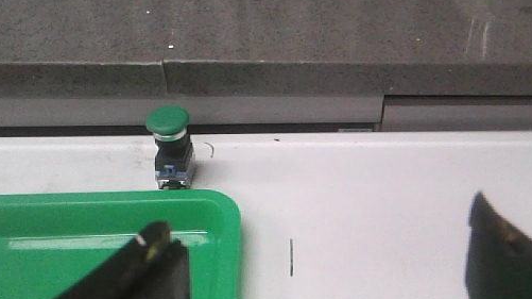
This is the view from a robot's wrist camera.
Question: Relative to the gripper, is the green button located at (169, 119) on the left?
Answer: Yes.

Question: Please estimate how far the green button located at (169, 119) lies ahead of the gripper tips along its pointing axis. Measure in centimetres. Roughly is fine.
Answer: 34 centimetres.

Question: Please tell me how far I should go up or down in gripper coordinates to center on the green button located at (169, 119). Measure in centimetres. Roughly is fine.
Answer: 10 centimetres down.

